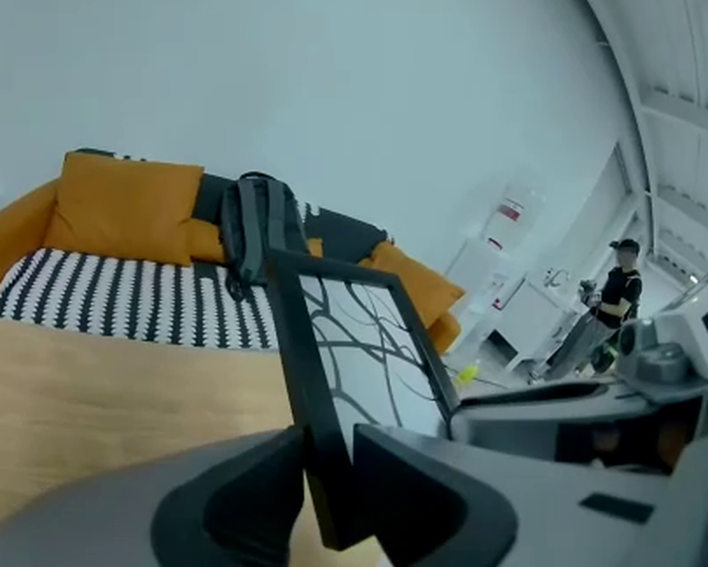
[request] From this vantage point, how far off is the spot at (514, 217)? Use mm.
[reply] 1513
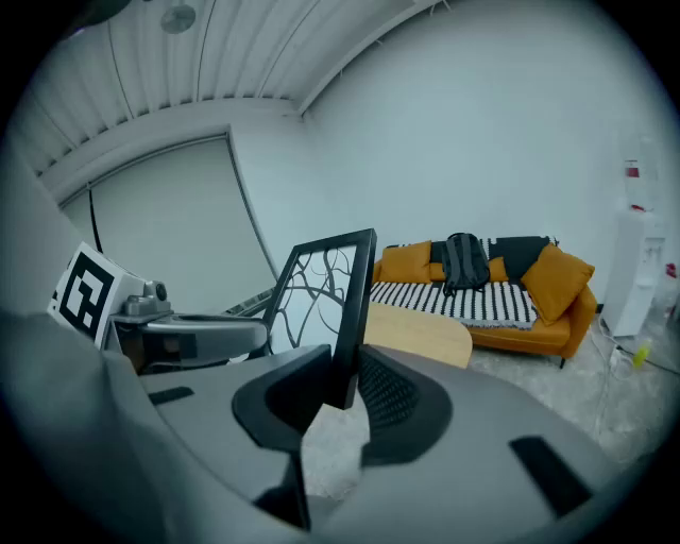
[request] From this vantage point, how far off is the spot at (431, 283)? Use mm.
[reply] 1226
